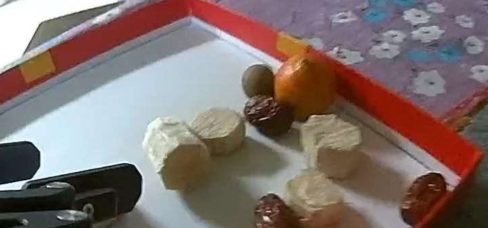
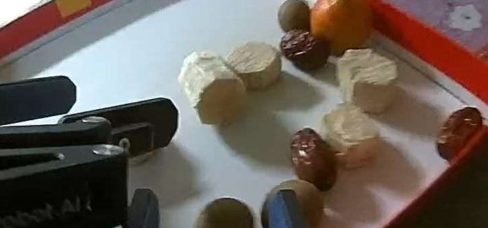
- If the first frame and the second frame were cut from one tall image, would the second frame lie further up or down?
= down
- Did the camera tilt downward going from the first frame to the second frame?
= yes
